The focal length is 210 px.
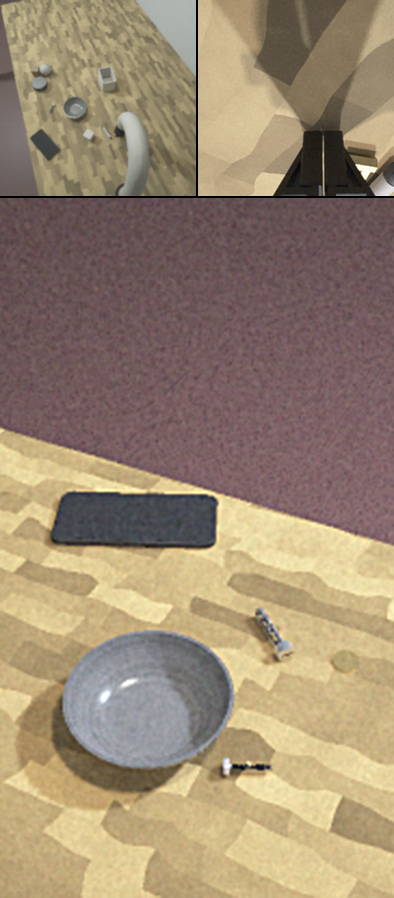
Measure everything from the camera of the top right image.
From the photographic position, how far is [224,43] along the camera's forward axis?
93mm

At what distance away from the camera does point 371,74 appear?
0.094m

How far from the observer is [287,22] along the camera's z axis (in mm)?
84

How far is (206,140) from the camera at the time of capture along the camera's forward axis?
5.31 inches

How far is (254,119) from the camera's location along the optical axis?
120 mm

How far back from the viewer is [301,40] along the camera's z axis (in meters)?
0.088

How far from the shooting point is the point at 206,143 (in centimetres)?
13.7

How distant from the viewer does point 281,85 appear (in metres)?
0.104
